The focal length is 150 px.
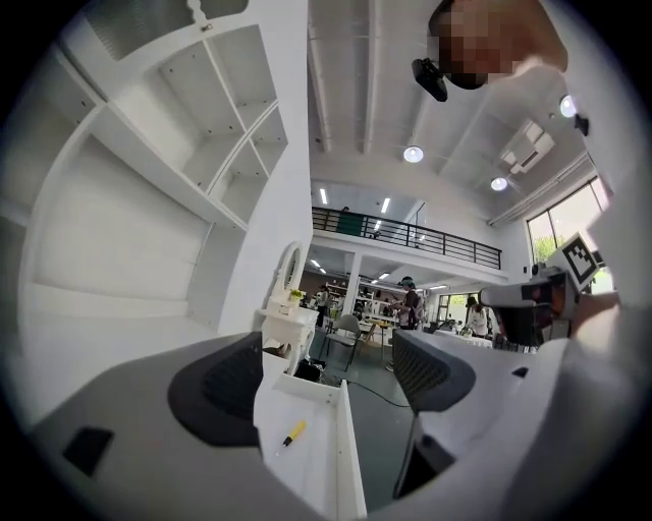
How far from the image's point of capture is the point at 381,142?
14.081 feet

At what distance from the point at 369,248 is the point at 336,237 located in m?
0.983

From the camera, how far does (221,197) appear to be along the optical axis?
2.330 feet

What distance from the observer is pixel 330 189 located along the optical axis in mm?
5883

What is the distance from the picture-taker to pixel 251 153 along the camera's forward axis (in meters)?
0.570

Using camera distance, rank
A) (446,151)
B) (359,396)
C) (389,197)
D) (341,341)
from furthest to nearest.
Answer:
(389,197)
(446,151)
(341,341)
(359,396)

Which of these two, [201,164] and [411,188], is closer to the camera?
[201,164]

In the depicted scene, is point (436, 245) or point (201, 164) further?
point (436, 245)

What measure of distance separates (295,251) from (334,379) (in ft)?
5.573

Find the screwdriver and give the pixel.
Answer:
(293, 435)

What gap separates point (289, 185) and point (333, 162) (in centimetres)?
444.6

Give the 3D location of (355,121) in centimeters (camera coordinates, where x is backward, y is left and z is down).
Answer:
(-375.8, -81.4, -426.0)

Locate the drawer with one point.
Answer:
(307, 418)

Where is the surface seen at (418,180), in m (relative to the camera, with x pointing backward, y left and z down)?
(-4.620, -3.154, -2.783)

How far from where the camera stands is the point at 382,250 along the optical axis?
423.4 cm

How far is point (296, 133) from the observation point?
4.098 ft

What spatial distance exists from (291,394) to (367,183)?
5457 mm

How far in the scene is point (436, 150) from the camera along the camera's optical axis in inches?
147.89

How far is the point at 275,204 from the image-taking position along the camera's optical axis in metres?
1.260
